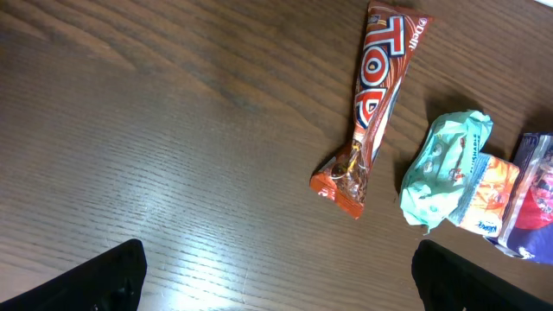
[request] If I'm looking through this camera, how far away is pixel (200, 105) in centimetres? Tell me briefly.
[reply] That's 22.2cm.
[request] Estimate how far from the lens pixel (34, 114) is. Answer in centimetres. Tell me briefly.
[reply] Depth: 20.1cm.
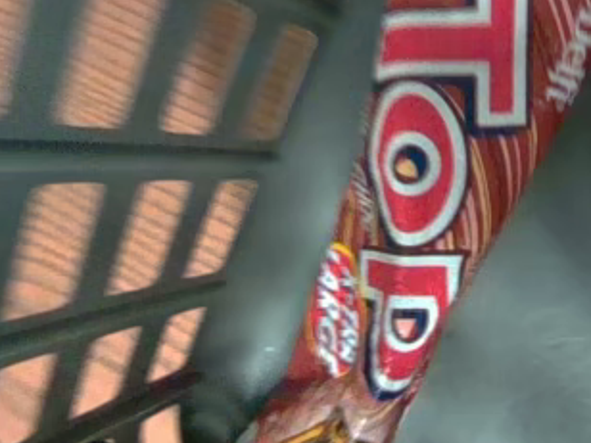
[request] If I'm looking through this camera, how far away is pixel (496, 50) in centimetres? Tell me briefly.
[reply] That's 12.3cm.
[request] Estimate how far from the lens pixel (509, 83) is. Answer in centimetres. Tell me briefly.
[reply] Depth: 12.3cm.
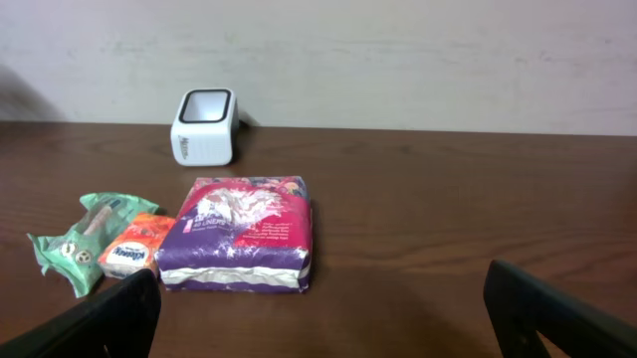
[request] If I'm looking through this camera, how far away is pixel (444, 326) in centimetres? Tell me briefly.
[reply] That's 26.3cm.
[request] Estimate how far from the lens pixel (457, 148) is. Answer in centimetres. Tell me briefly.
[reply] Depth: 53.0cm.
